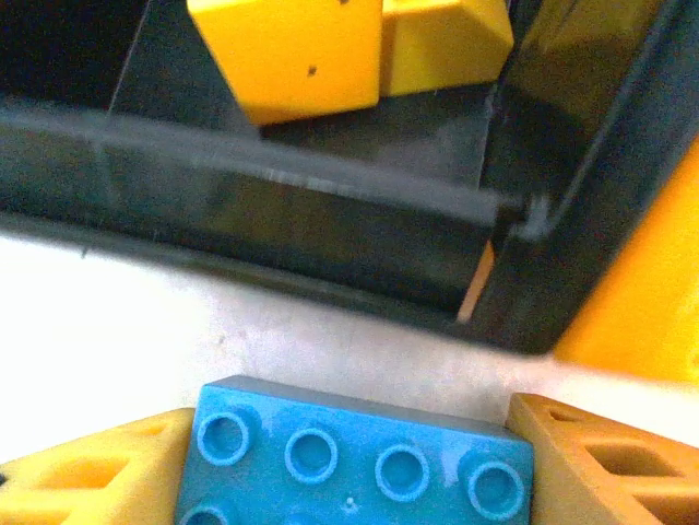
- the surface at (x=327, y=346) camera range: 102 mm
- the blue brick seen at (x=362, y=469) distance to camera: 75 mm
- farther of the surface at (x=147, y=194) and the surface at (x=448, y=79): The surface at (x=448, y=79)
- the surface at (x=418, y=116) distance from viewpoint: 108 mm
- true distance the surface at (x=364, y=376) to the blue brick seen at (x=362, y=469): 27 mm
